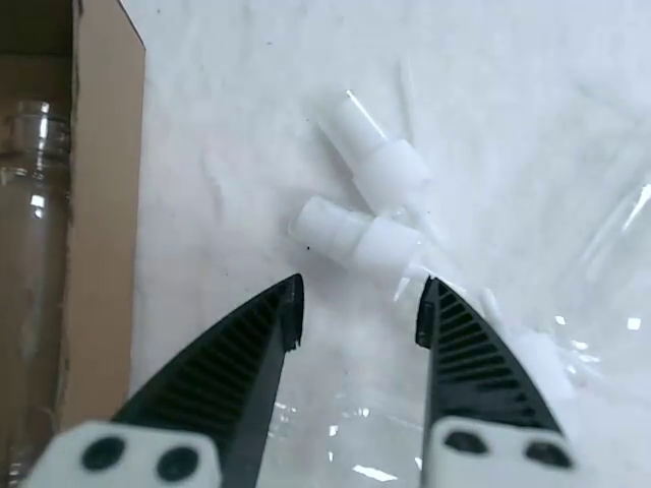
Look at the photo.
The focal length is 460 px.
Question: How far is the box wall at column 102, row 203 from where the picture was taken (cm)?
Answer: It's about 12.9 cm away.

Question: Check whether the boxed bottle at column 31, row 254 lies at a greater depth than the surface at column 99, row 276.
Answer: Yes.

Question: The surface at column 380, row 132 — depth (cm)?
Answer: The camera is 16.6 cm from the surface at column 380, row 132.

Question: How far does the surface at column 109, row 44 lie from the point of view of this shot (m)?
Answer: 0.133 m, roughly.

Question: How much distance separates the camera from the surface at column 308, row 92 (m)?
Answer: Roughly 0.180 m from the viewpoint.

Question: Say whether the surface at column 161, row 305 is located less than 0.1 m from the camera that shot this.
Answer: No.

